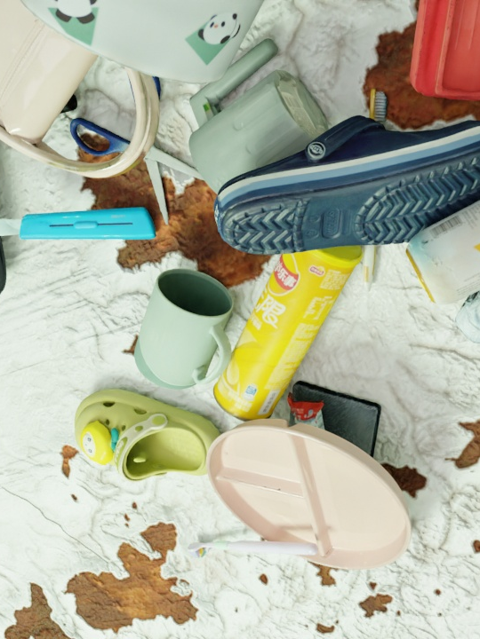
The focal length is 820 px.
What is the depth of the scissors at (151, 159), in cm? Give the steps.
Opposite edges: (153, 78), (167, 223)
True span across the view ≈ 14.9 cm
Span in the image = √((167 - 153)² + (223 - 78)²) = 146 px
Distance = focal length × true span / span in the image = 820 × 14.9 / 146 = 83.7 cm
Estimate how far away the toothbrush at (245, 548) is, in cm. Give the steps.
Opposite edges: (188, 548), (317, 548)
True span across the view ≈ 14.9 cm
Span in the image = 317 - 188 = 129 px
Distance = focal length × true span / span in the image = 820 × 14.9 / 129 = 94.7 cm
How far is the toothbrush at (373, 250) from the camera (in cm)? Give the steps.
Opposite edges: (378, 89), (369, 284)
True span across the view ≈ 18.1 cm
Span in the image = √((378 - 369)² + (284 - 89)²) = 195 px
Distance = focal length × true span / span in the image = 820 × 18.1 / 195 = 76.1 cm
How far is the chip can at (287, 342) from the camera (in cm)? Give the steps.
Opposite edges: (339, 246), (239, 419)
True span across the view ≈ 19.8 cm
Span in the image = √((339 - 239)² + (419 - 246)²) = 200 px
Distance = focal length × true span / span in the image = 820 × 19.8 / 200 = 81.2 cm
